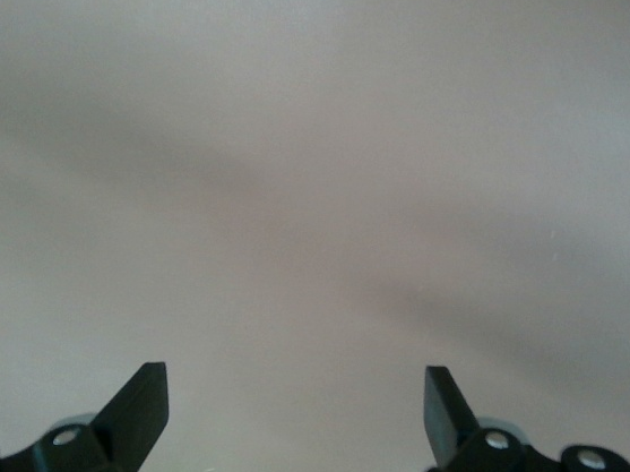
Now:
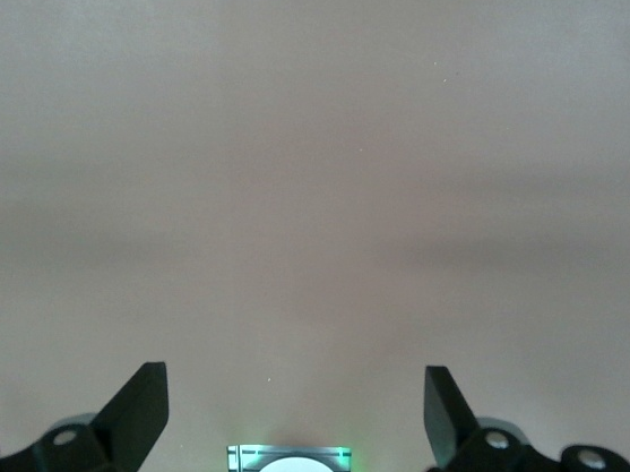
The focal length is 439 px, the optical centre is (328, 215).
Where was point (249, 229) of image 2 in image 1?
[254, 314]
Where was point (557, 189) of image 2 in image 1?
[626, 430]
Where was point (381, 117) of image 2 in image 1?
[461, 265]
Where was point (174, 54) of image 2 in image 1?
[253, 93]
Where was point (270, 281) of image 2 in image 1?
[253, 376]
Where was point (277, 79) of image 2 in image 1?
[360, 172]
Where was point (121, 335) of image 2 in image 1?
[67, 355]
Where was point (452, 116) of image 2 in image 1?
[545, 300]
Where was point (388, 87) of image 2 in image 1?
[485, 237]
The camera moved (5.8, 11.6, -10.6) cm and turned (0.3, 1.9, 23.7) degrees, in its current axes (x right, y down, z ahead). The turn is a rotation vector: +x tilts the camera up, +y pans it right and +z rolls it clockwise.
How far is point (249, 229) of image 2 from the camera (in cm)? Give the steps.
In image 1: (254, 314)
Lens distortion: small
With the camera's turn undone = (254, 314) rotated by (-0.3, -1.9, -23.7) degrees = (286, 341)
Shift in y = 341 - 229 = 112 px
Pixels from centre = 341 - 215 = 126 px
Depth = (focal length * move down - pixels from centre * move ahead) / shift = (439 * 11.6 - 126 * (-10.6)) / 112 = (5092.4 - (-1335.6)) / 112 = 6428 / 112 = 57.4 cm
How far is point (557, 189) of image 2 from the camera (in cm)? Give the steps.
In image 1: (626, 430)
Lens distortion: small
With the camera's turn undone = (626, 430) rotated by (-0.3, -1.9, -23.7) degrees = (666, 295)
Shift in x = 666 - 557 = 109 px
Pixels from centre = 666 - 328 = 338 px
Depth = (focal length * move right - pixels from centre * move ahead) / shift = (439 * 5.8 - 338 * (-10.6)) / 109 = (2546.2 - (-3582.8)) / 109 = 6129 / 109 = 56.2 cm
